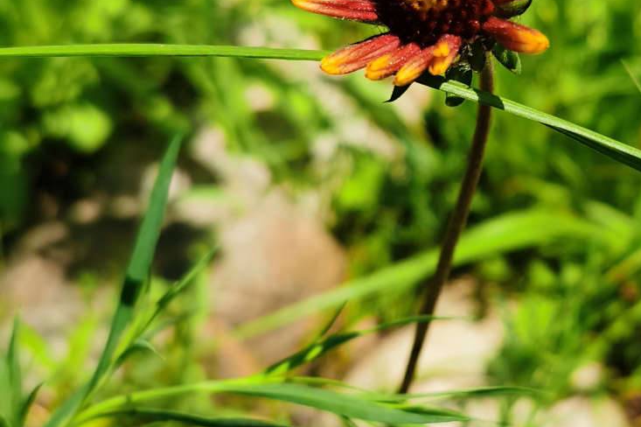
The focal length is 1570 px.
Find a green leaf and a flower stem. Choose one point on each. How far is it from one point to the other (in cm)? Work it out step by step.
Green leaf: pixel (296, 397), depth ≈ 29.7 cm
Flower stem: pixel (420, 336), depth ≈ 32.0 cm
Difference in the image plane ≈ 2.4 cm
Depth difference = 32.0 - 29.7 = 2.3 cm
Straight-line distance = sqrt(difference in the image plane^2 + depth difference^2) = sqrt(2.4^2 + 2.3^2) = 3.3 cm
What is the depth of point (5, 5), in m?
0.493
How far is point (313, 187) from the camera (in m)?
0.548
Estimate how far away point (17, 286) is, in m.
0.514
